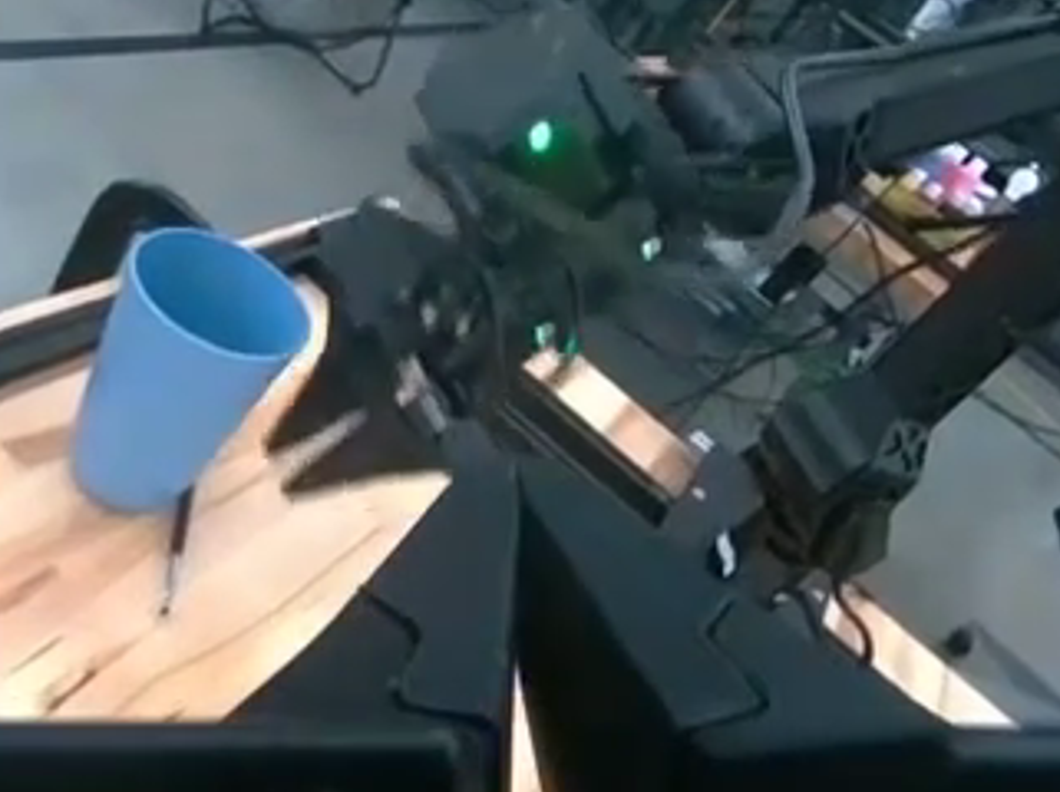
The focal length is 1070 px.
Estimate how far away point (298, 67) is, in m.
3.320
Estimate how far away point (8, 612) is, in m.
0.441
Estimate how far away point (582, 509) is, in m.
0.091
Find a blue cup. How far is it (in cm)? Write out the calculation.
Pixel: (137, 417)
Opposite edges: (153, 509), (233, 244)
Apparent size = sqrt((233 - 153)^2 + (509 - 244)^2) = 277 px
Real size ≈ 13.2 cm
Distance from the camera = focal length * real size / apparent size = 1070 * 13.2 / 277 = 51.0 cm
